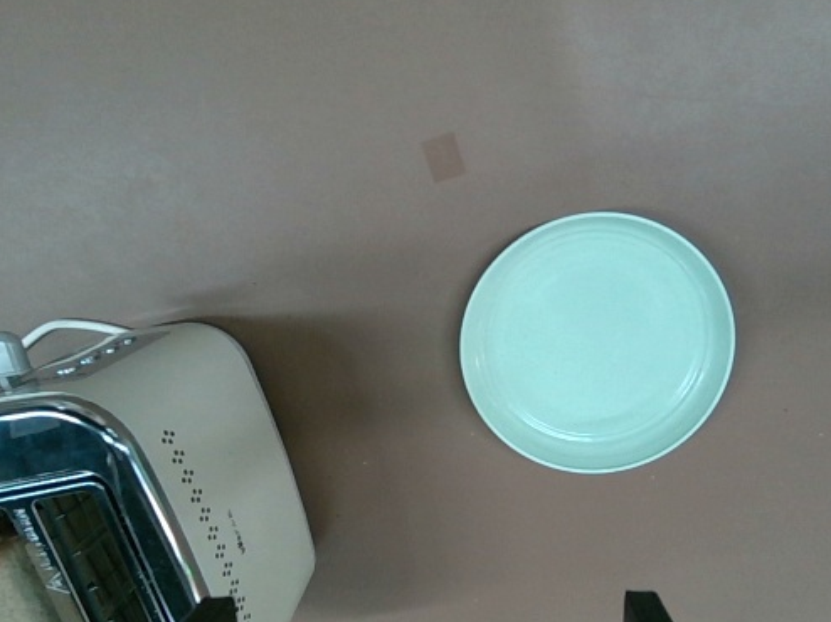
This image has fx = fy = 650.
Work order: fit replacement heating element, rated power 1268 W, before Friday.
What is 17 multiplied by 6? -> 17 multiplied by 6 is 102.
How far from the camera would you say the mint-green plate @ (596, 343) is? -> 19.4 in
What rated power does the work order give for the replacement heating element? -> The rated power given is 1268 W.
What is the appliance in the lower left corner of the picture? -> It is a toaster.
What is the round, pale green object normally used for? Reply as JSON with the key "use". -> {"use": "serving or holding food"}
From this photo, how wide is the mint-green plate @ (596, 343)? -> 8.0 in
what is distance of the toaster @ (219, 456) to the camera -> 16.6 in
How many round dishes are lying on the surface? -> There is one round dish on the surface.
